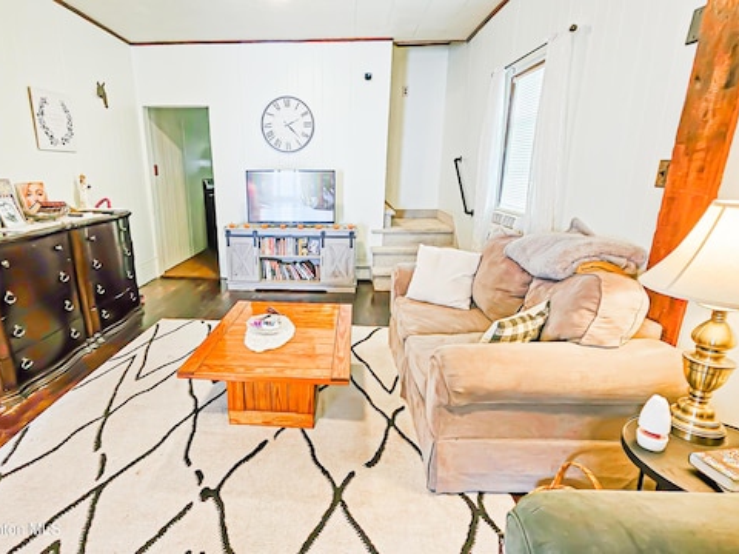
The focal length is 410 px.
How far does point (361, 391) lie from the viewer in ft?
7.70

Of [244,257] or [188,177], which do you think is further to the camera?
[188,177]

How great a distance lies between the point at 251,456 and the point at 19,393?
1.44m

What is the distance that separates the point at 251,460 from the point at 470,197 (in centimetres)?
340

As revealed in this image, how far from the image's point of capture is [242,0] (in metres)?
3.11

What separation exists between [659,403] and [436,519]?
83 centimetres

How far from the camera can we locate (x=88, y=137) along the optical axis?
327 centimetres

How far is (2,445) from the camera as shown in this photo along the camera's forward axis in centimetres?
170

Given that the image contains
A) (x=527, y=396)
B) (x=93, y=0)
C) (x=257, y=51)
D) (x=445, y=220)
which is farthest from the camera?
(x=445, y=220)

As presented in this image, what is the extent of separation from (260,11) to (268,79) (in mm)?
863

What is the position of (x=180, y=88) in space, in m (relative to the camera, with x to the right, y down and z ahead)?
(-2.01, -2.00, 4.09)

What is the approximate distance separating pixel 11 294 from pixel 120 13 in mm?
2622

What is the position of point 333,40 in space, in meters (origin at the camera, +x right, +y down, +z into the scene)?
(-0.39, -2.40, 4.10)

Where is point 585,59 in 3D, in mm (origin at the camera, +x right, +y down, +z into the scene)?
(1172, -1202, 2390)

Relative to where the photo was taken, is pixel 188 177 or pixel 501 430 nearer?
pixel 501 430

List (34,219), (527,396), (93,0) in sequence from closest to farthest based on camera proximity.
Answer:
(527,396), (34,219), (93,0)

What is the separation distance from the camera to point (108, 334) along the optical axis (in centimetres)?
287

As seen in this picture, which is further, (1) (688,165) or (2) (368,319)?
(2) (368,319)

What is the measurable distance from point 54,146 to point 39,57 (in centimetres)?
62

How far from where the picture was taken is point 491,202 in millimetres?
3595

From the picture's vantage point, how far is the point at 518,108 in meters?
3.44

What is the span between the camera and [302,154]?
4.35m

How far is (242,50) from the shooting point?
4.05m
